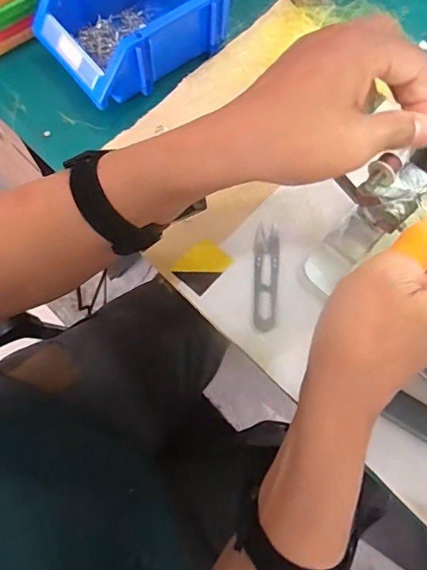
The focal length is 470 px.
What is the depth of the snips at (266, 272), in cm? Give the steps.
Opposite edges: (263, 227), (262, 333)
True size: about 9.6 cm
Size in the image = sqrt((263 - 262)^2 + (333 - 227)^2) = 106 px
Distance from the camera = focal length * true size / size in the image = 470 * 9.6 / 106 = 42.6 cm
